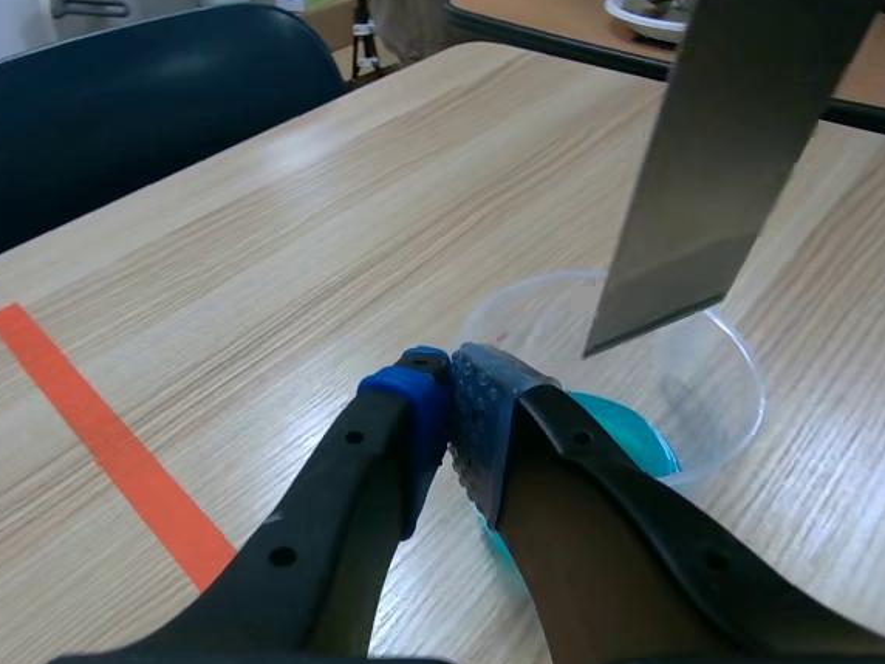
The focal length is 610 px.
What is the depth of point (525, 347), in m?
0.239
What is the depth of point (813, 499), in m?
0.248
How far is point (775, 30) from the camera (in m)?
0.093
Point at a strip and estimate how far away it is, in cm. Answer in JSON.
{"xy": [172, 514], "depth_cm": 26.4}
